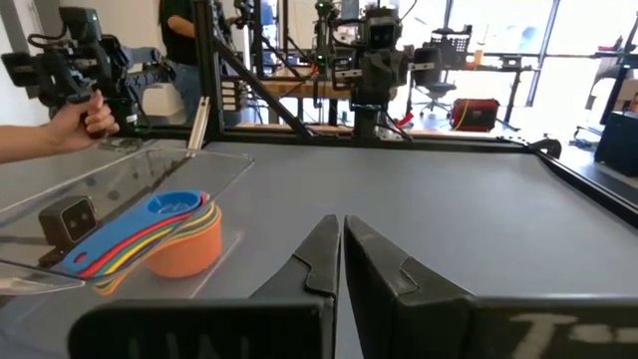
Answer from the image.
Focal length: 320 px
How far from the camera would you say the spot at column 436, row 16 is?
The spot at column 436, row 16 sits about 112.6 in away.
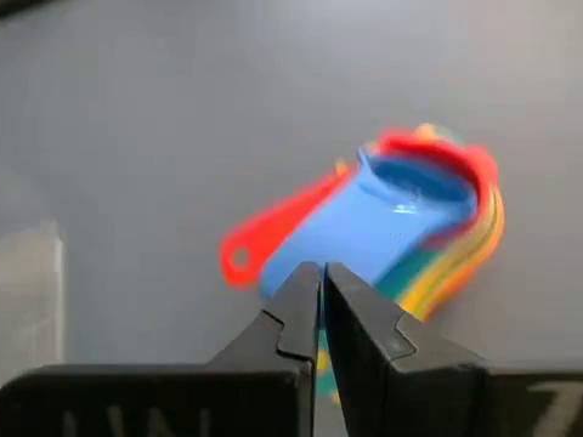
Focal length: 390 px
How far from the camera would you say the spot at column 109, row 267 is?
The spot at column 109, row 267 sits about 10.7 in away.
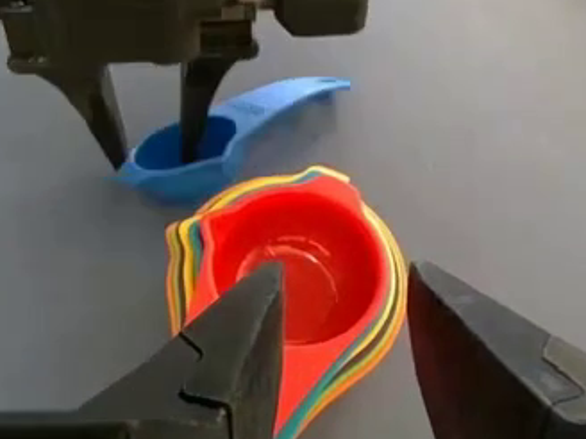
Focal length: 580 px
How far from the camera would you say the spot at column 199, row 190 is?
The spot at column 199, row 190 sits about 10.8 in away.
